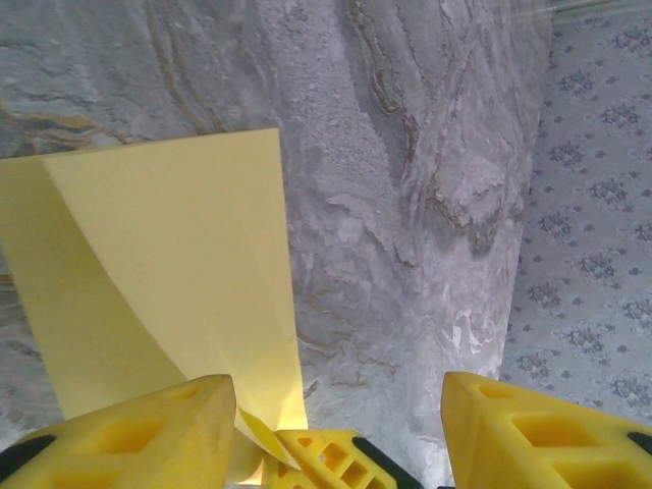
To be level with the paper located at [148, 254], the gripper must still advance 4.6 centimeters.
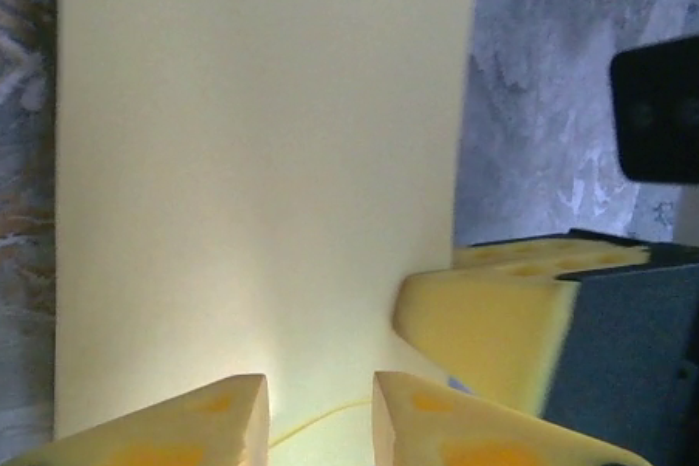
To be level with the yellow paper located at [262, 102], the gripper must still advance 3.6 centimeters.
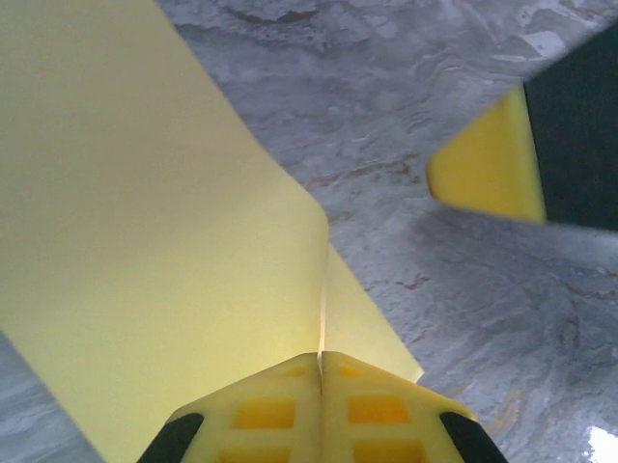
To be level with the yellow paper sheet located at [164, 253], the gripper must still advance 4.1 centimeters.
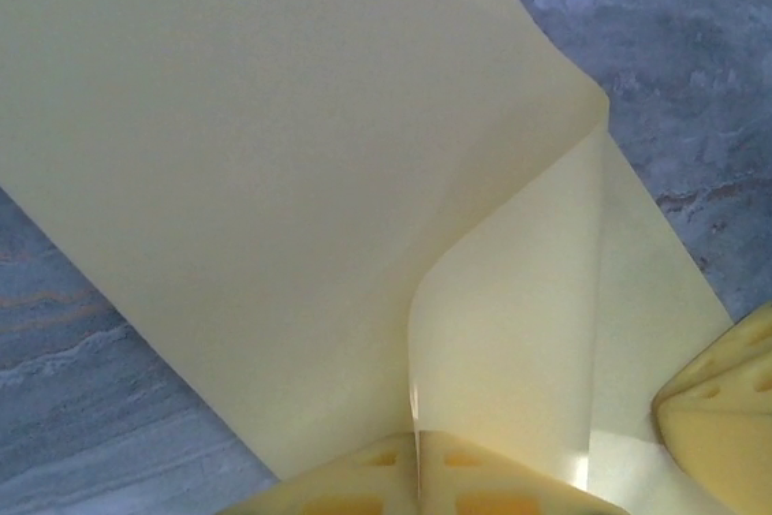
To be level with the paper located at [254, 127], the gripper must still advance 2.4 centimeters.
